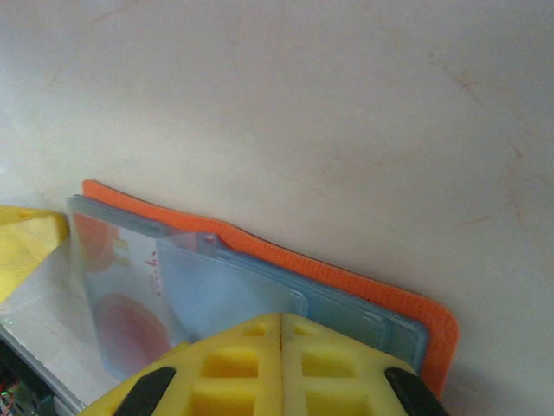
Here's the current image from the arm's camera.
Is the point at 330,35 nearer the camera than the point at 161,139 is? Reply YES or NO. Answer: YES.
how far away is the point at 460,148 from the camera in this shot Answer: 68mm.
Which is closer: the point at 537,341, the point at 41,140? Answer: The point at 537,341.
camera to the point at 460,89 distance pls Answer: 65mm.
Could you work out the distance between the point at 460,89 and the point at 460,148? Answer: 11mm.
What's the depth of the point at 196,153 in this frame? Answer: 107mm.
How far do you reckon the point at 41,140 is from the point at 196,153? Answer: 98mm.
